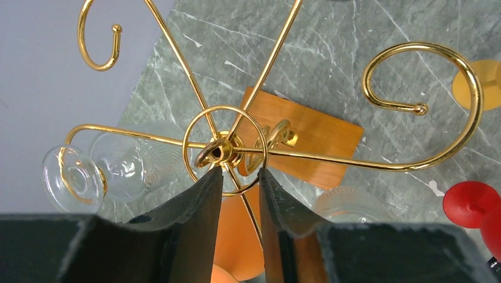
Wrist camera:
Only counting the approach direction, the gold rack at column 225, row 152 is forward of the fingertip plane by 1.3 centimeters.
